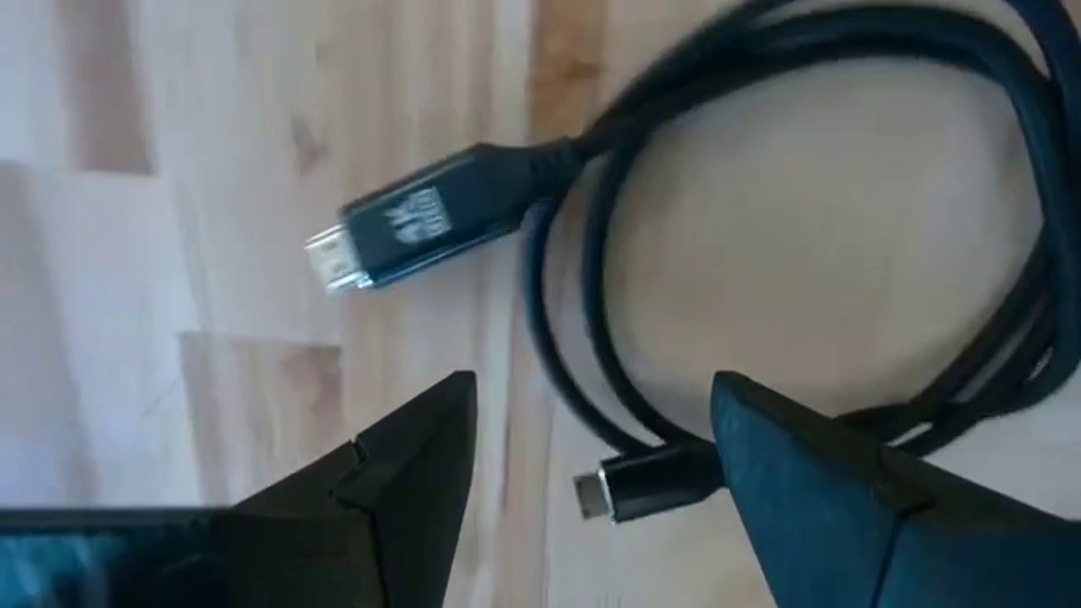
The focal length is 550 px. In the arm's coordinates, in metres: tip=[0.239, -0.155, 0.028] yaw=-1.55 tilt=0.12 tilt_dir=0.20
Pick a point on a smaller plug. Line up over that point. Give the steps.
Smaller plug: pixel (644, 490)
Where the gripper would land: (586, 354)
Gap right in the picture ≈ 0.014 m
Gap up in the picture ≈ -0.032 m
Picture right, in the arm's axes = (cos(yaw), sin(yaw)) = (cos(-1.55), sin(-1.55)) = (0.021, -1.000)
Picture up, in the arm's axes = (-sin(yaw), cos(yaw)) = (1.000, 0.021)
Move = gap right * picture right + gap up * picture up = 0.014 * (0.021, -1.000) + (-0.032) * (1.000, 0.021) = (-0.032, -0.015) m
Goal = tip + move = (0.239, -0.155) + (-0.032, -0.015) = (0.207, -0.170) m
Distance to move = sqrt((-0.032)^2 + (-0.015)^2) = 0.035 m
Already lined up (within 0.02 m)? 0.035 >= 0.02, so no
